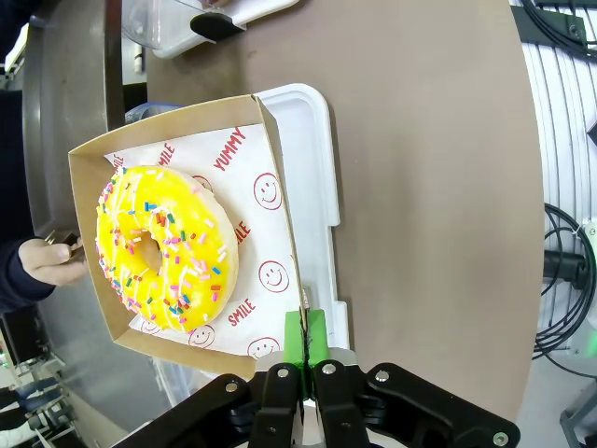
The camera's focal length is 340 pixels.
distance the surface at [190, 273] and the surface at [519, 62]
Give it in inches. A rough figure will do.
15 inches
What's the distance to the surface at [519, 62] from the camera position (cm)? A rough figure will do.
29 centimeters
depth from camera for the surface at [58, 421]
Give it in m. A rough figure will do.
4.06 meters
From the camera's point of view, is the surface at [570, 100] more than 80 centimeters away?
nope
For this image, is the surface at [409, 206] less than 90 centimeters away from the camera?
yep
